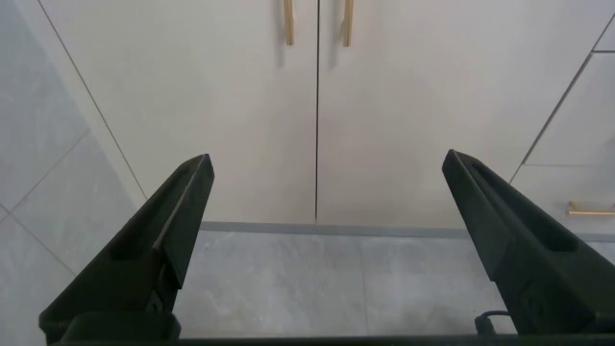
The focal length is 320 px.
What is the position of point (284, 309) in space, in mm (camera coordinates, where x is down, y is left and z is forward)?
(321, 47, 754)

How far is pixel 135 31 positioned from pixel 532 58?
24.29 inches

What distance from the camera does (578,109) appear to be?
20.75 inches

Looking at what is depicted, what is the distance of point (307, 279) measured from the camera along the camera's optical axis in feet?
2.642

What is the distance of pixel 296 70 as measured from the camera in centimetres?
50.6

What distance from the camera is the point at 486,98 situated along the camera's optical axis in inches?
20.57

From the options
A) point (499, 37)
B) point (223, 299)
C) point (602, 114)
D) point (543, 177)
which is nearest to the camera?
point (499, 37)

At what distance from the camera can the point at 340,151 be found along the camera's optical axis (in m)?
0.620

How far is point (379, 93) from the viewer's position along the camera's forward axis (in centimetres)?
52.7

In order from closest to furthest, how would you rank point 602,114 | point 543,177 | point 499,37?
1. point 499,37
2. point 602,114
3. point 543,177

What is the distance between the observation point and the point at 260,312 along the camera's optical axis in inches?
29.49

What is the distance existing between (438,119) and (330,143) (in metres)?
0.203

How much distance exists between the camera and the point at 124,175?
698 millimetres

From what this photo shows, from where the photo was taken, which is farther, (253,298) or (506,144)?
(253,298)

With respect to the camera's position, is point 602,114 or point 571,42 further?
point 602,114

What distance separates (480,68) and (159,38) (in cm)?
51.0

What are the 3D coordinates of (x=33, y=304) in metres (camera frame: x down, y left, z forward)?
(0.208, 0.447, 0.505)

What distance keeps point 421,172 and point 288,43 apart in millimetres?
379

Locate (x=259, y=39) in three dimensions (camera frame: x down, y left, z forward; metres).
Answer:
(-0.212, 0.068, 0.474)

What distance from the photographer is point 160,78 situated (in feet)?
1.736

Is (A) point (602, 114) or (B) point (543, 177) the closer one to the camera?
(A) point (602, 114)

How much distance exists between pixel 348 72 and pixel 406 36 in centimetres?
10.2

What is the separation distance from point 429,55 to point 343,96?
148mm
